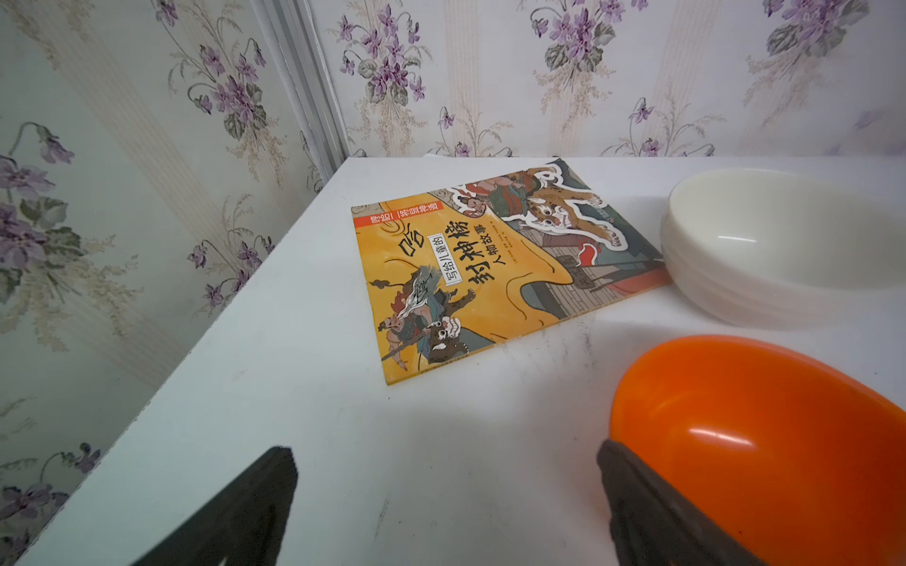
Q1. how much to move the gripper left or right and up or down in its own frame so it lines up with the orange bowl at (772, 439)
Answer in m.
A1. It's 0.142m right and 0.033m down in the gripper's frame.

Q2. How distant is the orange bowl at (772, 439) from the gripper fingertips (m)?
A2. 0.150m away.

